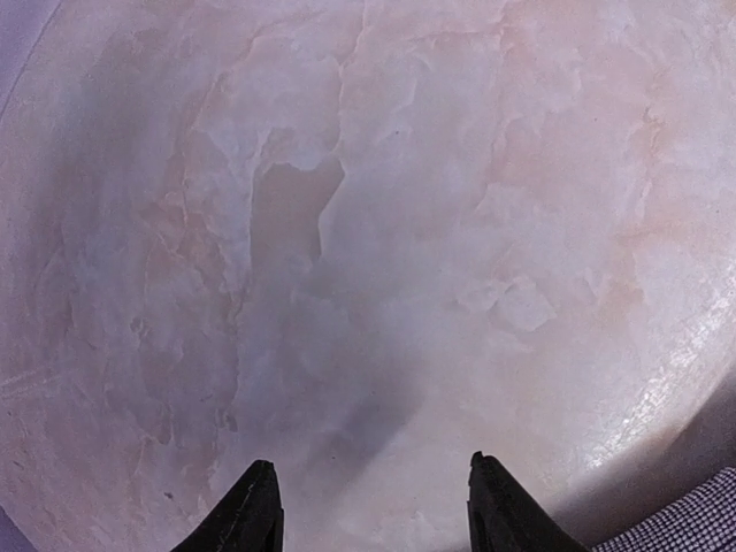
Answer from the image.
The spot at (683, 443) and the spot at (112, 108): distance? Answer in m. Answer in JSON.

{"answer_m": 0.261}

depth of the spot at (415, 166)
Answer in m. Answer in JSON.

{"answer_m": 0.119}

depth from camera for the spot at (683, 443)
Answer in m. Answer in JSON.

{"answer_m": 0.109}

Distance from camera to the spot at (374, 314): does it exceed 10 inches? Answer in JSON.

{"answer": false}

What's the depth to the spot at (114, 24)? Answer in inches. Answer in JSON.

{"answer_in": 5.3}

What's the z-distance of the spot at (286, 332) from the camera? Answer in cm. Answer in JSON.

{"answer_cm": 13.0}

